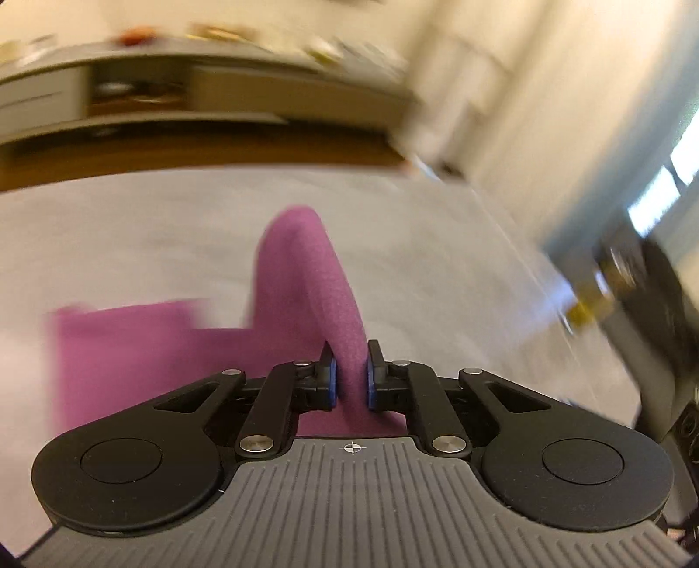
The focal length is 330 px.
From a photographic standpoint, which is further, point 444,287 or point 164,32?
point 164,32

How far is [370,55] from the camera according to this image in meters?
1.569

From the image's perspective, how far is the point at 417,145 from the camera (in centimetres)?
188.5

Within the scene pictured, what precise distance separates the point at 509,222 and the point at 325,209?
501 millimetres

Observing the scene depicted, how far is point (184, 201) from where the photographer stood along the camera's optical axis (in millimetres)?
403

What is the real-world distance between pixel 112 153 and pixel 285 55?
916 millimetres

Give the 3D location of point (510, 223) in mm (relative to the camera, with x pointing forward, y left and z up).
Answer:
(748, -385, 132)

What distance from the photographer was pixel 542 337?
0.493 metres

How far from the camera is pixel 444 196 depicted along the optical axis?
69.4 cm

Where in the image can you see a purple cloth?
(306, 284)

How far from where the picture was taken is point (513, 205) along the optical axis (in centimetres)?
185.9

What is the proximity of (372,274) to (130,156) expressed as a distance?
132.9cm

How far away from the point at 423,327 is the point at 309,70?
4.466 ft

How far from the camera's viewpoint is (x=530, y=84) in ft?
4.984

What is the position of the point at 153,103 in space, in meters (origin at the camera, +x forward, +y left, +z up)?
(1.062, 0.874, 0.745)

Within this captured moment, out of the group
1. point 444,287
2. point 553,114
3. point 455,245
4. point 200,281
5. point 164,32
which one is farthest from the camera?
point 553,114

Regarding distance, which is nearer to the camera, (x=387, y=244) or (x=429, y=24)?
(x=387, y=244)

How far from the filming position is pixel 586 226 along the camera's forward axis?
1.516m
